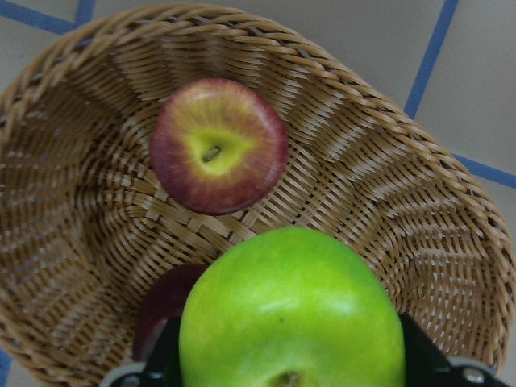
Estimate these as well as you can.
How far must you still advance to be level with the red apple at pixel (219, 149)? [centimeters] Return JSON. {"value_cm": 4}
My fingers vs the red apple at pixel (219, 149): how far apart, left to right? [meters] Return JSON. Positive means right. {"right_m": -0.03}
